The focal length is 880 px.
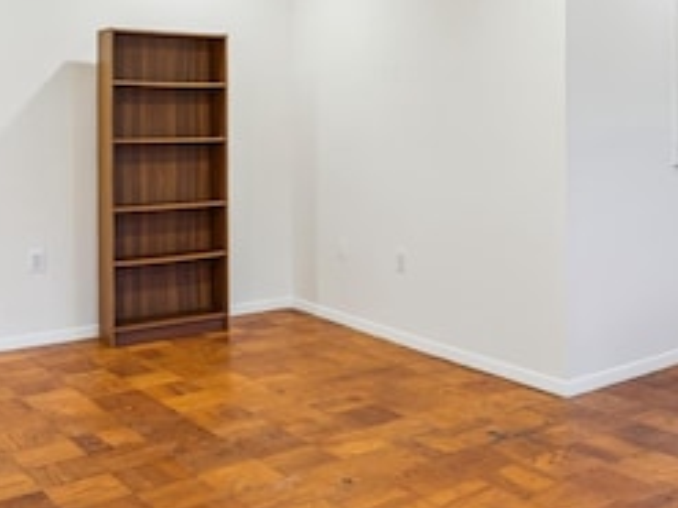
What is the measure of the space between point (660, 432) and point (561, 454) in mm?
491

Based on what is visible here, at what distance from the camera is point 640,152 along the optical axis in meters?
4.15

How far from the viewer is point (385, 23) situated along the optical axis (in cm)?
507

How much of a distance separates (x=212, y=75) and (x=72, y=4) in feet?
2.88

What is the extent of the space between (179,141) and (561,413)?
284cm

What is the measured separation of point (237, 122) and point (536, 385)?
282 centimetres

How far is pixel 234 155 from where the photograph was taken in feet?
19.5

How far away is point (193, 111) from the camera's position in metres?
5.71

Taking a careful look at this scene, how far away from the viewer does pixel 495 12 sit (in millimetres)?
4215

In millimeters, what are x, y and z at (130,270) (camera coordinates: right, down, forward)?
(-1195, 75, 5597)

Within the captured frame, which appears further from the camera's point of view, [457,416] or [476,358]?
[476,358]

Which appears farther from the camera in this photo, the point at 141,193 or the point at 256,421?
the point at 141,193

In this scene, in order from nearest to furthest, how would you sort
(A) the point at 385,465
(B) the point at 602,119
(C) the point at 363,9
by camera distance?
(A) the point at 385,465 → (B) the point at 602,119 → (C) the point at 363,9

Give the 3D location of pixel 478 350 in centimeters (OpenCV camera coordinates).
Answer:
(74, 49, 455)

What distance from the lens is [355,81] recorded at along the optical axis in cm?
539

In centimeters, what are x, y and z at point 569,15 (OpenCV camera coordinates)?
(105, -109, 381)

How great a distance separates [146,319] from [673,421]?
3244 millimetres

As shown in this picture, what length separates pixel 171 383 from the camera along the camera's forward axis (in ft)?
15.1

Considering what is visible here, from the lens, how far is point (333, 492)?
124 inches

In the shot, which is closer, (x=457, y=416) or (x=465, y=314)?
(x=457, y=416)

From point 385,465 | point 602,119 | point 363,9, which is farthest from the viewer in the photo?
point 363,9

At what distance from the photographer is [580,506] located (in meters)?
2.86

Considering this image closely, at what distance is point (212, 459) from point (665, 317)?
233cm
